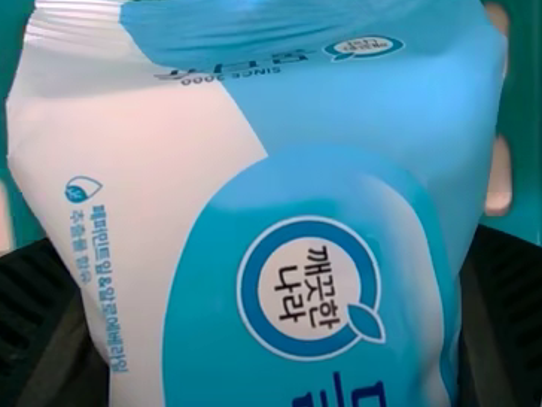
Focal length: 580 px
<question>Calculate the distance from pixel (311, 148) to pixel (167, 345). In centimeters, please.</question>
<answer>about 3.5 cm</answer>
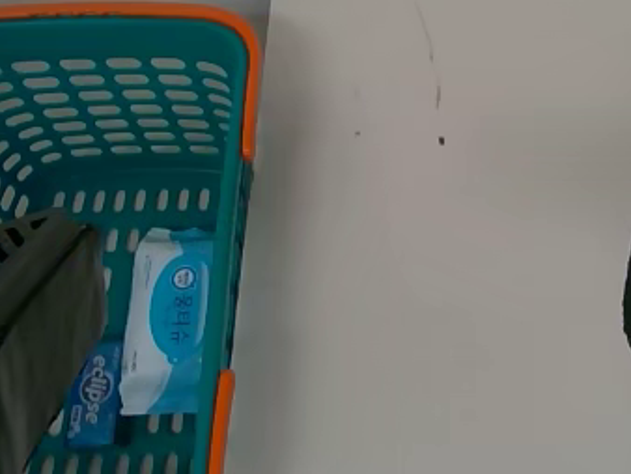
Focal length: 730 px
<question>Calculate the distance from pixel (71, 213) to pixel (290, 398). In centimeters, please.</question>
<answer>about 32.3 cm</answer>
